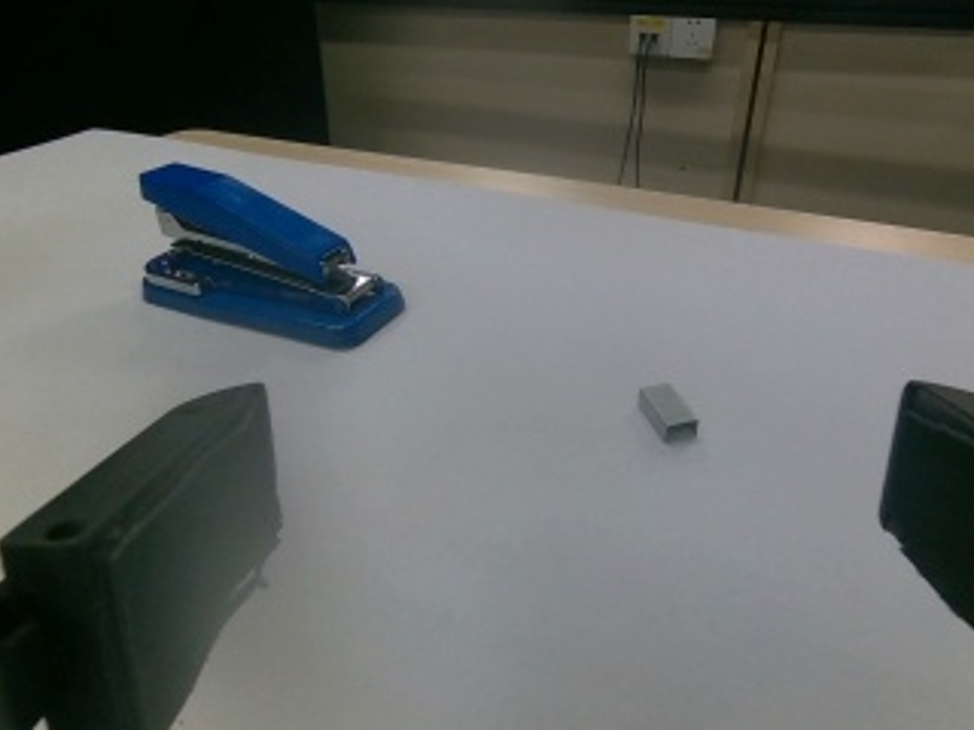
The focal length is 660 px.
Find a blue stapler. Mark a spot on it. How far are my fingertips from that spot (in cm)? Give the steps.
Where the fingertips would meet: pixel (571, 402), depth ≈ 11.2 cm
Blue stapler: pixel (257, 272), depth ≈ 30.8 cm
Forward = object depth − fingertip depth = 30.8 − 11.2 = 19.6 cm
Right of the fingertips ≈ -13.1 cm
Down from the fingertips ≈ -4.9 cm
Total distance = √(forward² + right² + down²) = √(19.6² + (-13.1)² + (-4.9)²) = 24.1 cm
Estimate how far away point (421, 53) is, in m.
1.553
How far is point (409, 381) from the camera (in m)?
0.271
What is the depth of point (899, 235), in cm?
43.4
